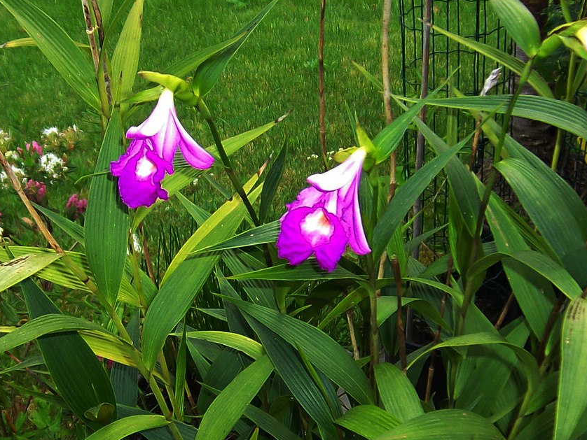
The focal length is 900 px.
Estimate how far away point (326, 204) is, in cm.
57.6
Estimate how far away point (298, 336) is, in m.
0.691
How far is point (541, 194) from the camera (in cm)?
64.1
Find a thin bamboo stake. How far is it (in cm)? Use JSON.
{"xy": [386, 76], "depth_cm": 79.0}
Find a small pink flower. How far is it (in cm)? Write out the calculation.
Position in the image: (326, 217)
Endpoints: (295, 265), (363, 149)
Apparent span = √((363 - 295)² + (265 - 149)²) = 134 px
Actual span ≈ 8.6 cm
Depth = focal length · actual span / apparent span = 900 · 8.6 / 134 = 57.8 cm
